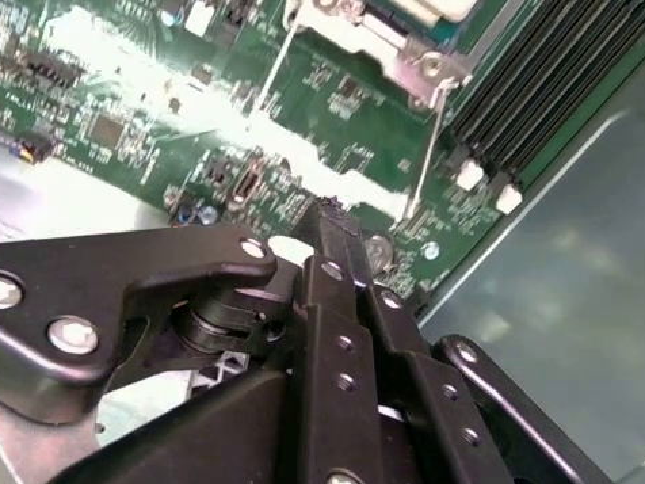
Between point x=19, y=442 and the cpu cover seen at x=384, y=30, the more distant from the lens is the cpu cover seen at x=384, y=30.
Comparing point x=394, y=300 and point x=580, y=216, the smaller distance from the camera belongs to point x=394, y=300.
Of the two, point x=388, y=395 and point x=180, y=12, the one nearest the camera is point x=388, y=395.
